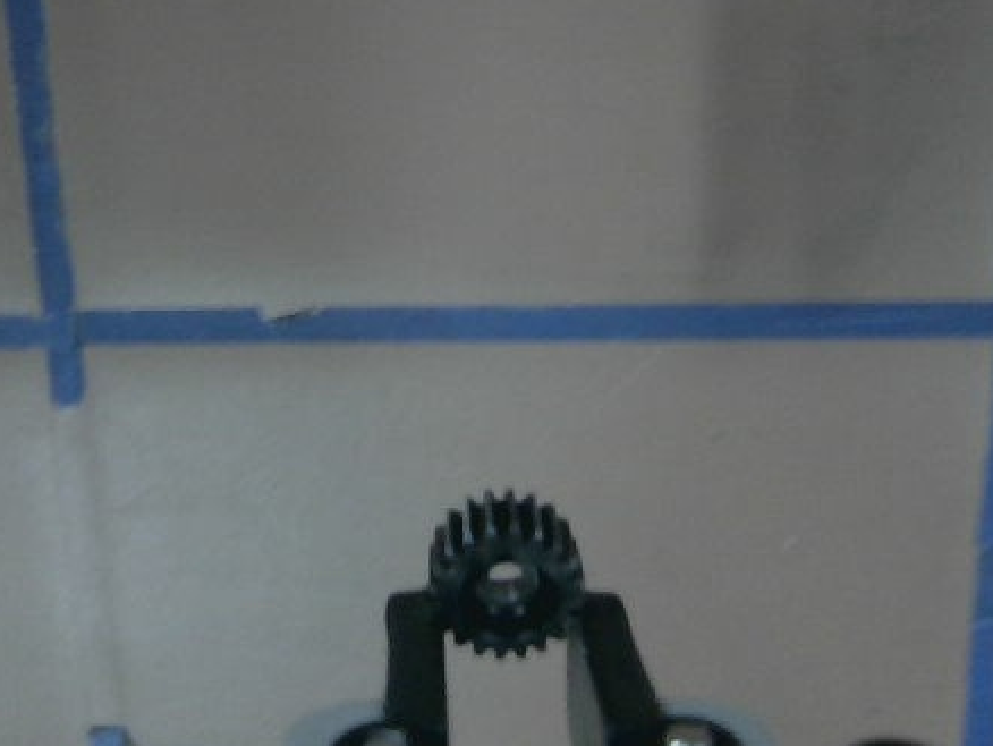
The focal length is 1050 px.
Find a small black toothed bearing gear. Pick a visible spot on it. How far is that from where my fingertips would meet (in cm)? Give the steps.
Where the fingertips would meet: pixel (503, 660), depth ≈ 16.0 cm
Small black toothed bearing gear: pixel (504, 554), depth ≈ 16.4 cm
Forward = object depth - fingertip depth = 16.4 - 16.0 = 0.4 cm
Right of the fingertips ≈ 0.0 cm
Down from the fingertips ≈ -1.5 cm
Distance = sqrt(forward^2 + right^2 + down^2) = sqrt(0.4^2 + 0.0^2 + (-1.5)^2) = 1.6 cm
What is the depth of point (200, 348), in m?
0.28
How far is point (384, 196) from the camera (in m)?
0.27
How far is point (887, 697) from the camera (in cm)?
28.7
